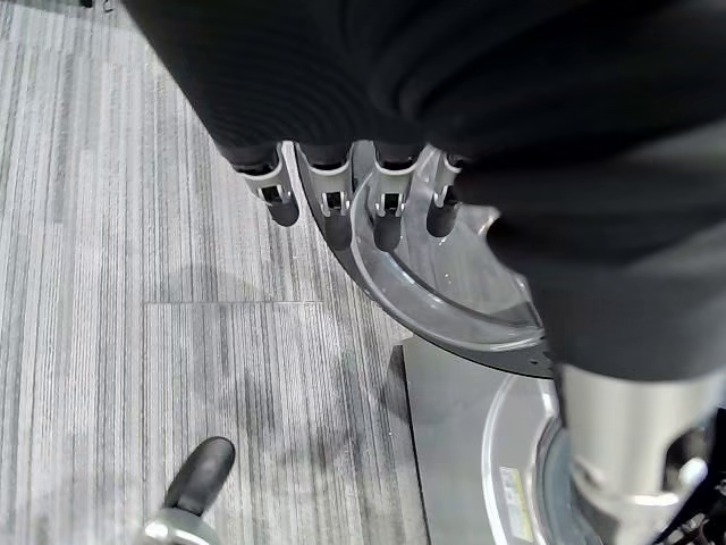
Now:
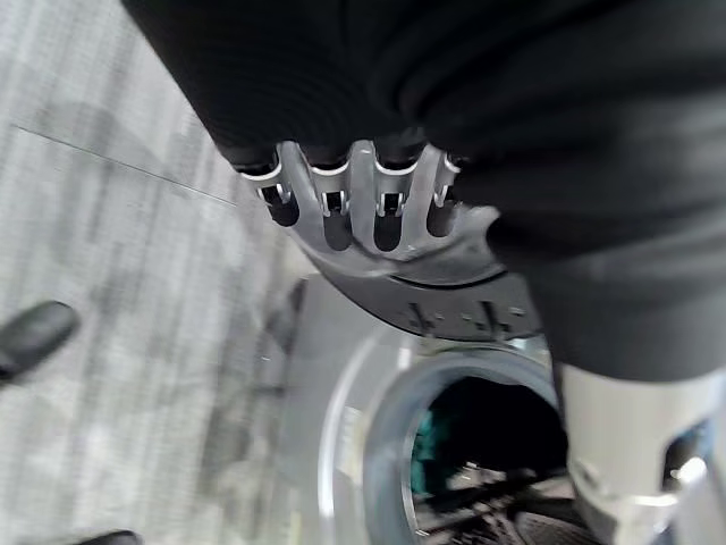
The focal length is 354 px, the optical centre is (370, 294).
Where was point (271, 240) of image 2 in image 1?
[359, 320]
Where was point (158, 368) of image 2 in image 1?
[305, 471]
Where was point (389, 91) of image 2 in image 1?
on the gripper
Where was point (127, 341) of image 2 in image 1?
[274, 454]
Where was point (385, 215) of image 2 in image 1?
on the gripper
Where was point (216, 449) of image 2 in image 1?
[375, 537]
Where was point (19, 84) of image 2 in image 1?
[141, 269]
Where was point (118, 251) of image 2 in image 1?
[246, 376]
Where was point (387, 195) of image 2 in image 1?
on the gripper
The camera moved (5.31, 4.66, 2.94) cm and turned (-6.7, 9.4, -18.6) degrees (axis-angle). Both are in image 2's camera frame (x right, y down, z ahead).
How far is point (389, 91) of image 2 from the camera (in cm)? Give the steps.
In image 1: it moves with the camera, so can't triangulate
Depth: about 6.6 cm
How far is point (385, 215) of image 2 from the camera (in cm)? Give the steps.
In image 1: it moves with the camera, so can't triangulate
Depth: about 16.0 cm
